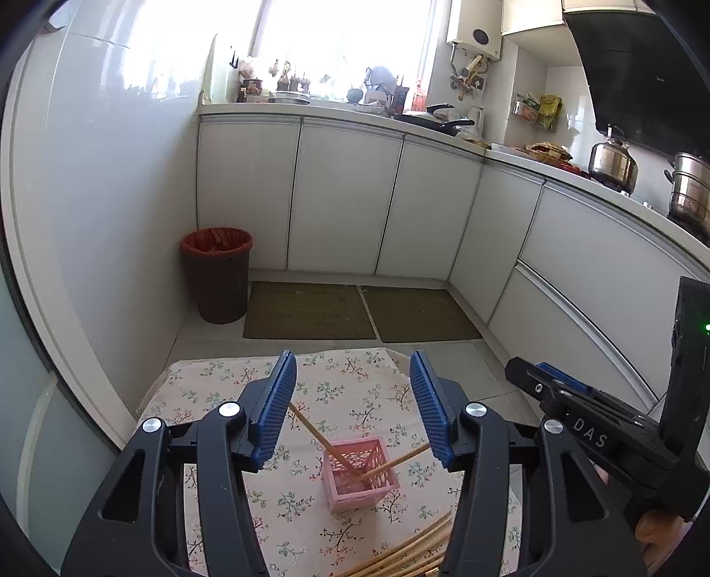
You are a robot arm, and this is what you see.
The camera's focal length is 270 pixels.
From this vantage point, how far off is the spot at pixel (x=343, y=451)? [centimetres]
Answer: Approx. 29.5 centimetres
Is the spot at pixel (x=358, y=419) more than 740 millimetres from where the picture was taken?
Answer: No
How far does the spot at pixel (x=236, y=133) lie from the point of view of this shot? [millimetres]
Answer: Approx. 824 millimetres
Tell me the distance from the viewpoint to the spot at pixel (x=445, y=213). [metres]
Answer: Approx. 1.157 metres
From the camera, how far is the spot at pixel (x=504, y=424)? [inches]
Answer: Approx. 2.8 inches
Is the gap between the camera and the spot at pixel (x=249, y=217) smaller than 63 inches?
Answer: Yes
